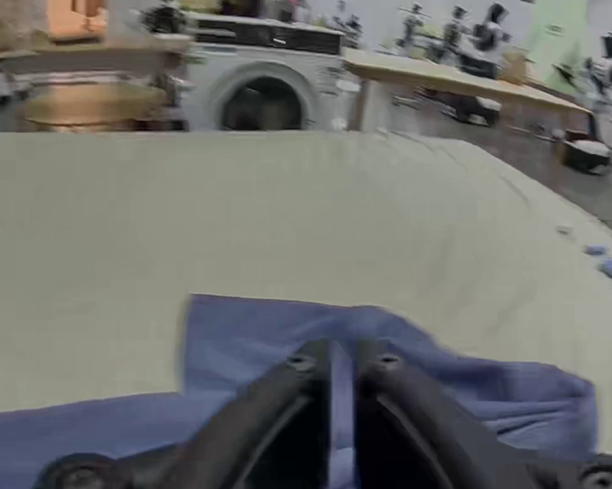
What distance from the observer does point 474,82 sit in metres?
1.462

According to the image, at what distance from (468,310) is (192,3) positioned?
7.352 metres

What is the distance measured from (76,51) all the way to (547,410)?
1.606m

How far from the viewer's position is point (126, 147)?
725 mm

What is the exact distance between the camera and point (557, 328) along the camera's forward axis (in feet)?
1.325

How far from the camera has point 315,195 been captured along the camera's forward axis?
63.7 cm

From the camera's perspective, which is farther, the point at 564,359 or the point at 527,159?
the point at 527,159

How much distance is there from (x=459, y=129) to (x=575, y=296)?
369.8cm

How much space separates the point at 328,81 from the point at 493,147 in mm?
2669

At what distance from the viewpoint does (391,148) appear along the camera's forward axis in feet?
2.958

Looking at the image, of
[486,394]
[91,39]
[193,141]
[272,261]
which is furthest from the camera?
[91,39]

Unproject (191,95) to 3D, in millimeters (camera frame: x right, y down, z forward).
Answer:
(-427, -525, 1181)

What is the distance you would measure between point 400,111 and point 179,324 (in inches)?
162.57

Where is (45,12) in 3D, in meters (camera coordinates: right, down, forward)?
(-4.423, -3.488, 3.976)

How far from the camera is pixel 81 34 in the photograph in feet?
3.792

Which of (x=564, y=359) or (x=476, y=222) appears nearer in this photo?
(x=564, y=359)

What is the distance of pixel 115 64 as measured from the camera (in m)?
1.151

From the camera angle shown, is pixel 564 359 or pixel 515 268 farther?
pixel 515 268

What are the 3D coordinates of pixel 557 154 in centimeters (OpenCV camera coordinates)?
(168.9, -54.7, 195.1)

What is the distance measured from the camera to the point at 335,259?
19.28 inches

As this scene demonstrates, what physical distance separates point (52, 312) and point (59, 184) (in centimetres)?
32.4

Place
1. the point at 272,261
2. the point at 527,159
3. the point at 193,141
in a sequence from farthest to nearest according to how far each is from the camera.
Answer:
the point at 527,159 > the point at 193,141 > the point at 272,261

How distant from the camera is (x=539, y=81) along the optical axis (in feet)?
12.378
